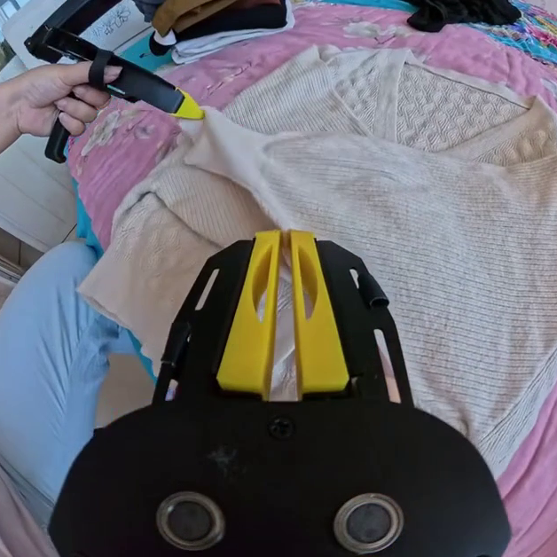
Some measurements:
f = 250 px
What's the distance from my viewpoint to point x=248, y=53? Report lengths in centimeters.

Approx. 33.5 cm

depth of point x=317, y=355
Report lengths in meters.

Approx. 0.069 m

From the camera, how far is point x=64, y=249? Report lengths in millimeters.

Approx. 309 mm

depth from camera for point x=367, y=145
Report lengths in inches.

Approx. 7.6 in

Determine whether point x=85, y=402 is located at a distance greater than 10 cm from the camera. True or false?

True

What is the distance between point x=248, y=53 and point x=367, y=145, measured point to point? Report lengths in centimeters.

Approx. 35.7 cm

